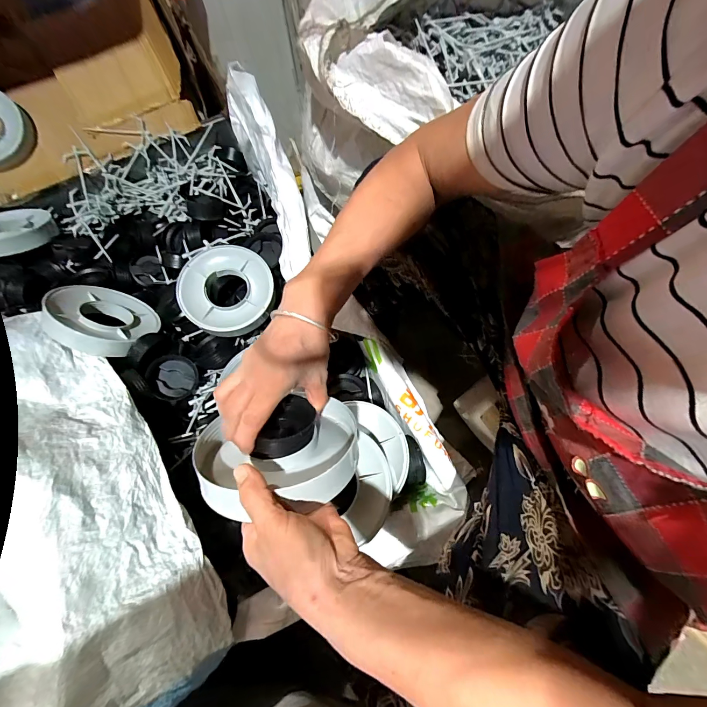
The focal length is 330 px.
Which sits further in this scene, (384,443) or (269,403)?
(384,443)

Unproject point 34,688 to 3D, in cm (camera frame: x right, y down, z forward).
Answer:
(-27.7, 29.0, 28.9)

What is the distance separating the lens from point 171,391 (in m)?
0.564

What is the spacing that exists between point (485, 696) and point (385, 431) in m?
0.303

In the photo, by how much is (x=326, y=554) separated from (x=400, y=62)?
48.9cm

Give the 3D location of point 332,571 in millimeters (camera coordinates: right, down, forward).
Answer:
(-15, 147, 225)

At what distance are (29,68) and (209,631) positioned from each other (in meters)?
1.077

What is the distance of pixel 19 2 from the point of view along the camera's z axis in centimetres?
67.6

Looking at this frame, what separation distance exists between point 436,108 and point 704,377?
36.7cm

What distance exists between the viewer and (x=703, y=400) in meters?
0.173

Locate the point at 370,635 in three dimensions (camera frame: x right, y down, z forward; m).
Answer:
(0.010, 0.176, 0.208)

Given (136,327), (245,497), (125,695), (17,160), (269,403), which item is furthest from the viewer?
(17,160)

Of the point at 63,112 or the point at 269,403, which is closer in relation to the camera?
the point at 269,403

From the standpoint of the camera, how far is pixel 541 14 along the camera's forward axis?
618 mm

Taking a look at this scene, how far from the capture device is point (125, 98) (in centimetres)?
73.7

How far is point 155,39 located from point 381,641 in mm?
989

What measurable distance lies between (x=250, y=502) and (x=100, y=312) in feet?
1.768

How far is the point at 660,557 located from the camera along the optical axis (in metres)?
0.207

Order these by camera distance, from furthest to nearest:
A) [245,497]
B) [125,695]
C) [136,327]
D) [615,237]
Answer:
[136,327] > [125,695] > [245,497] > [615,237]

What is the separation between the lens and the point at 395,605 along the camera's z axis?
22.3 centimetres

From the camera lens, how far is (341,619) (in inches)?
8.28

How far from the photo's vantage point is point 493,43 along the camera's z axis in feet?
1.978

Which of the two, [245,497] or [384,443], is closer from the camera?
[245,497]
